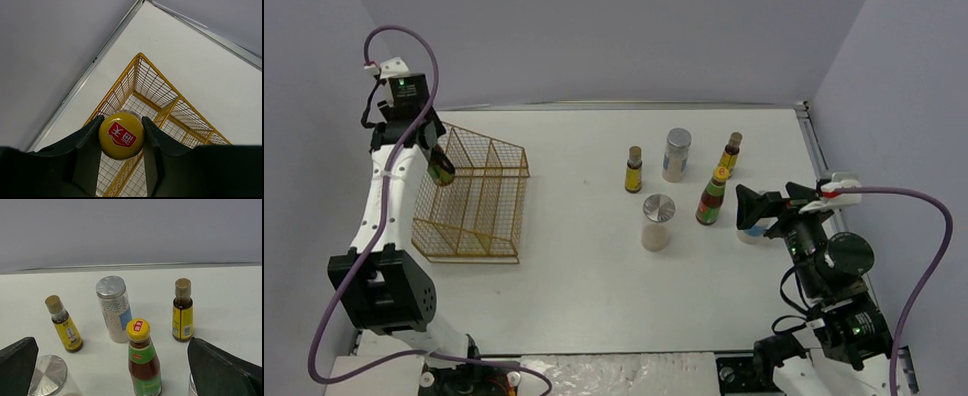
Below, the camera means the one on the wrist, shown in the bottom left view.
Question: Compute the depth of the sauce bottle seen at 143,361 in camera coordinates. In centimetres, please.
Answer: About 37.8 centimetres.

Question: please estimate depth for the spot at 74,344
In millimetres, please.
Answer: About 547 millimetres.

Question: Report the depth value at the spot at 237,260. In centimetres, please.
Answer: About 73.1 centimetres.

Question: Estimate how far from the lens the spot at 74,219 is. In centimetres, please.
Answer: About 69.7 centimetres.

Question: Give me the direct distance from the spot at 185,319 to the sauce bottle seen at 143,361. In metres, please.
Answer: About 0.157 metres.

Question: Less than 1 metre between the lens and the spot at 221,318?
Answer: Yes.

